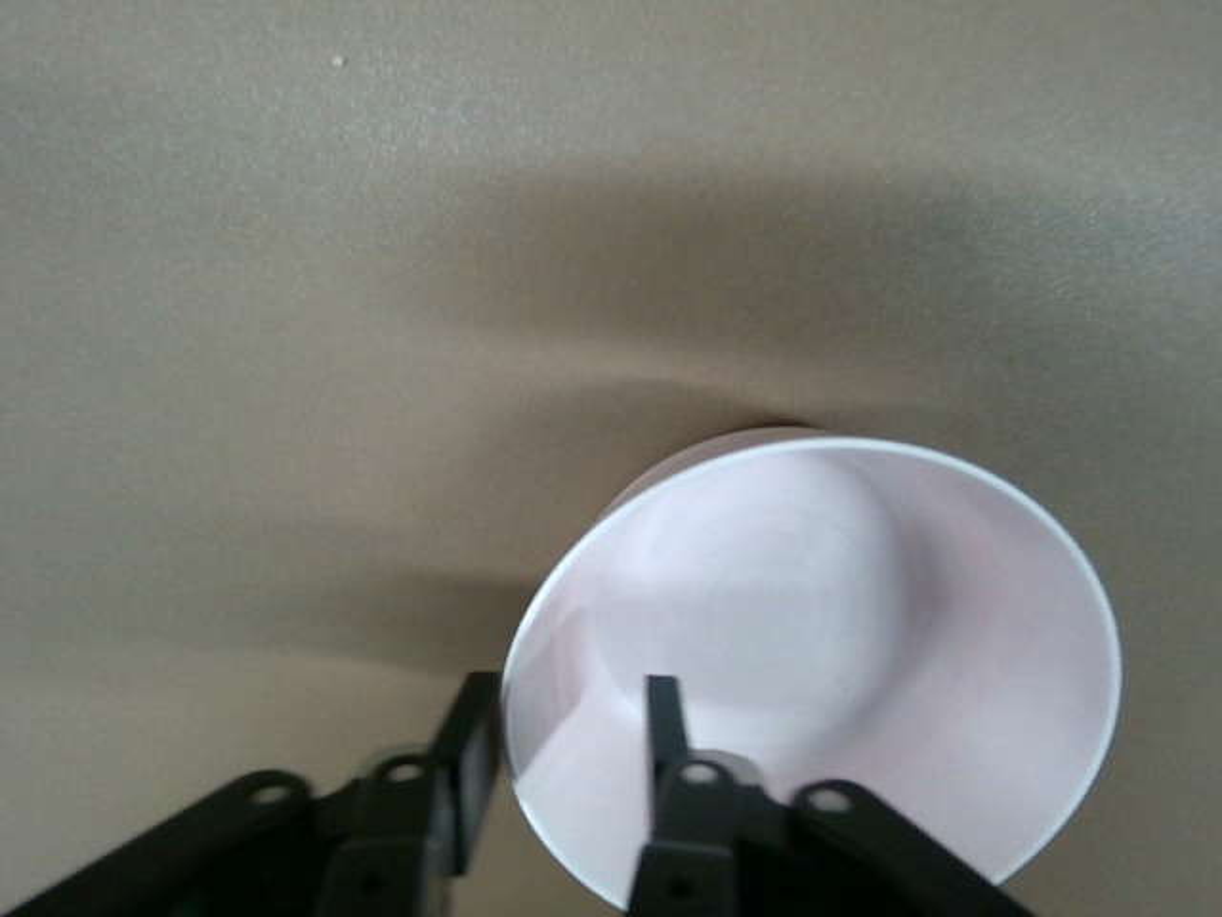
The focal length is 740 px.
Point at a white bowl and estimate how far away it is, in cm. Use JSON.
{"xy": [871, 616], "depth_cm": 17.5}
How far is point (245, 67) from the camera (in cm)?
14.7
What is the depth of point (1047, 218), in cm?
15.5
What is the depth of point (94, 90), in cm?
14.9
